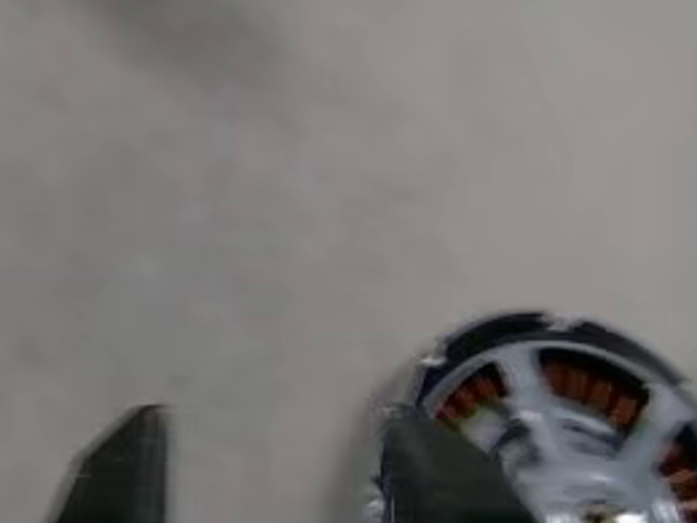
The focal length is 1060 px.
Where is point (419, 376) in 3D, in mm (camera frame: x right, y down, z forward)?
(12, 21, 196)

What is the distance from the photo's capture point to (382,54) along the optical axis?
0.255 m

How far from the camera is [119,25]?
22.6cm

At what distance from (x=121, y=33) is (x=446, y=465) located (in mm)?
160

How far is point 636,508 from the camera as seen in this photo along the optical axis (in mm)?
192

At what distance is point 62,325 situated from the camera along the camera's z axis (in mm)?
187

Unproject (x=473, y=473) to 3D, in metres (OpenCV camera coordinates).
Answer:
(0.010, 0.018, 0.090)

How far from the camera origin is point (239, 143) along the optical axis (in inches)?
8.79

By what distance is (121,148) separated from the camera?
0.211m

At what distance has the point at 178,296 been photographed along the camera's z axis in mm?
200

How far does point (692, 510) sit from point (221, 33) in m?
0.136

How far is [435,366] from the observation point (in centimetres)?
19.7

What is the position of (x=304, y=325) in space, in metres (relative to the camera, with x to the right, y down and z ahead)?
(-0.009, 0.012, 0.207)

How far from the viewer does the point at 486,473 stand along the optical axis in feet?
0.297
